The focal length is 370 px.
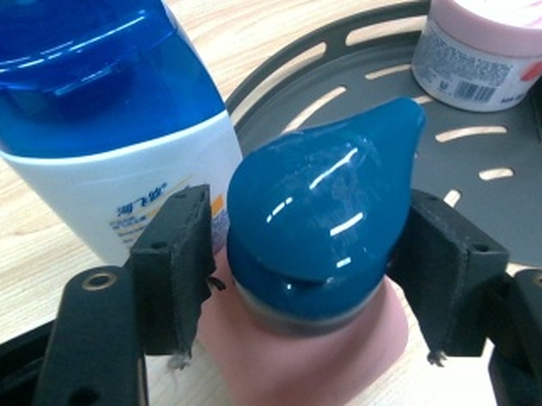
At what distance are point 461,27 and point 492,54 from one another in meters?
0.027

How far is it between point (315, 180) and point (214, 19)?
33.1 cm

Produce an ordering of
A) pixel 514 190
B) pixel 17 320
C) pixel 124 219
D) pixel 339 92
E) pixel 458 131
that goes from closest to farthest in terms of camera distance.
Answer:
pixel 124 219, pixel 17 320, pixel 514 190, pixel 458 131, pixel 339 92

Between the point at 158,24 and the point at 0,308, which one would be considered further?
the point at 0,308

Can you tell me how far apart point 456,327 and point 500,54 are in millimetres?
232

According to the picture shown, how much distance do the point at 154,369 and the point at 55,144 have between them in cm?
14.8

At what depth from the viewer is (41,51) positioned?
6.3 centimetres

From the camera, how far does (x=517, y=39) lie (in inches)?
9.01

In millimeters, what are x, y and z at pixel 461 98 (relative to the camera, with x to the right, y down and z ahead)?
(143, -78, 275)

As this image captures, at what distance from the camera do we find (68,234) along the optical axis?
8.94 inches

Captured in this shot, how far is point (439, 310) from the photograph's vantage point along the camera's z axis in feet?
0.263

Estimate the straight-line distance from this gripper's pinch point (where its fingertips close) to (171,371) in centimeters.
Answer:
12.1

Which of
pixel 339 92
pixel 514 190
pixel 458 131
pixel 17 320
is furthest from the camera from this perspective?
pixel 339 92

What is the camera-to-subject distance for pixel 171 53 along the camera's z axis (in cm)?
7.9

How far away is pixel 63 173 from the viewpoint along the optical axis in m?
0.080

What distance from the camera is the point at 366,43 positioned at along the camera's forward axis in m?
0.316

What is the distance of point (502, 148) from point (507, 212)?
0.184 feet

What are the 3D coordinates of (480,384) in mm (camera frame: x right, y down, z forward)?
(105, 91, 183)

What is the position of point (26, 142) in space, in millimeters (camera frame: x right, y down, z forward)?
(-49, -12, 73)

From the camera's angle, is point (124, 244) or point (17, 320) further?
point (17, 320)

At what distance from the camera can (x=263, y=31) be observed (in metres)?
0.342

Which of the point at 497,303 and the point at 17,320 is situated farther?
the point at 17,320

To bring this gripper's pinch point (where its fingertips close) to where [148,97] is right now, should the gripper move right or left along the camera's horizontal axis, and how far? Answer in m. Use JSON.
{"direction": "left", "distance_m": 0.035}

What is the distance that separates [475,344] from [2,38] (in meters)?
0.109

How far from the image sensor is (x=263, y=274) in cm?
8.1

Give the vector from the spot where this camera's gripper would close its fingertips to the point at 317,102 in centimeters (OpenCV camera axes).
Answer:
(2.8, -8.7, 17.7)

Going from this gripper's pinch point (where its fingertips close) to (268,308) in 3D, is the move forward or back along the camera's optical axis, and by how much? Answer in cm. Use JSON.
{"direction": "back", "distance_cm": 2.9}
